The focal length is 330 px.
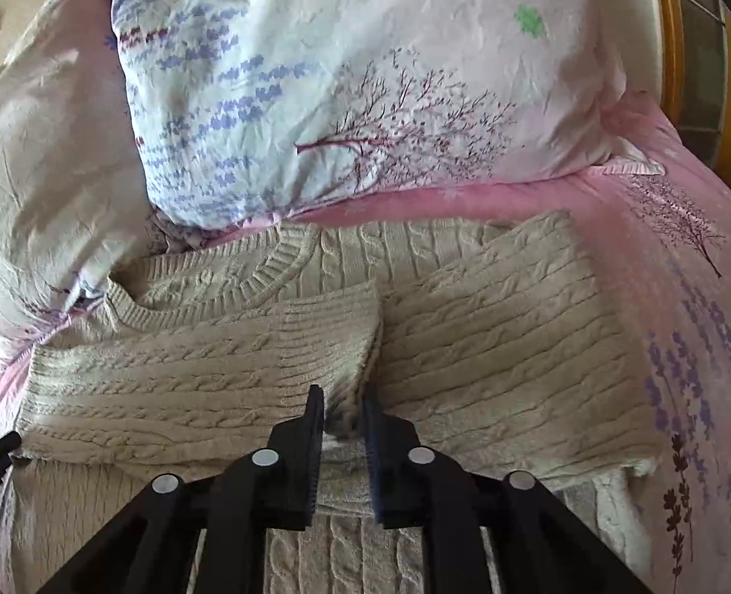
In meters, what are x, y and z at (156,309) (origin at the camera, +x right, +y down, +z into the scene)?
(-0.178, 0.009, 0.239)

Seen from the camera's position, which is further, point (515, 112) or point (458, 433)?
point (515, 112)

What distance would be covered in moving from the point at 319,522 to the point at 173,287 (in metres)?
0.224

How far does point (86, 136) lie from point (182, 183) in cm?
11.7

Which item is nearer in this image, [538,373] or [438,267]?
[538,373]

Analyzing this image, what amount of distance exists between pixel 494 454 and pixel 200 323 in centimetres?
17.7

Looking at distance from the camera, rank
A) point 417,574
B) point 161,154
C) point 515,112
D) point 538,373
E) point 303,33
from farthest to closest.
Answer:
point 161,154 → point 515,112 → point 303,33 → point 538,373 → point 417,574

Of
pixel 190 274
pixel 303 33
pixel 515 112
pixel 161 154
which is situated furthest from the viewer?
pixel 190 274

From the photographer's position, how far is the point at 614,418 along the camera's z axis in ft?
0.287

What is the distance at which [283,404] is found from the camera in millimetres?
137

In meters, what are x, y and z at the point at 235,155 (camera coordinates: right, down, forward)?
(-0.088, -0.099, 0.200)

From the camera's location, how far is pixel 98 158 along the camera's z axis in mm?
199

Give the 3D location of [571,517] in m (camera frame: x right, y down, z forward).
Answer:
(0.046, 0.047, 0.049)

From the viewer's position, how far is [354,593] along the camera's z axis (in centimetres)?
8.9

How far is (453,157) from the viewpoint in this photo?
19.9 cm

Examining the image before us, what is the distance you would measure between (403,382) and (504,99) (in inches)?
7.05

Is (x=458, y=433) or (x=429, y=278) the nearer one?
(x=458, y=433)

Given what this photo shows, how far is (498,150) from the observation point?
192mm

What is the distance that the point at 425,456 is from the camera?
0.243ft

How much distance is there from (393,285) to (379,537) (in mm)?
129

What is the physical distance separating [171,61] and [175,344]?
196 millimetres

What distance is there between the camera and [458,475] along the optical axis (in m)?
0.067

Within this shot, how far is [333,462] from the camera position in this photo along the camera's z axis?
0.121 metres
